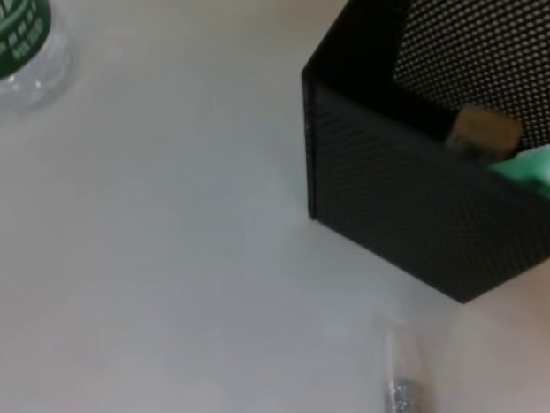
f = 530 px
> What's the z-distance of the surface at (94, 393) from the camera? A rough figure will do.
21 centimeters
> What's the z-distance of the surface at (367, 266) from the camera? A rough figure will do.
21 centimeters
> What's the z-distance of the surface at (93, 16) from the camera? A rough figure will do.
27 centimeters
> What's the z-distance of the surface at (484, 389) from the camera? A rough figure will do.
20 centimeters
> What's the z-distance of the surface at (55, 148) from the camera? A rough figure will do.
24 centimeters
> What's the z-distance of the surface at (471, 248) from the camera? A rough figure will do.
15 centimeters
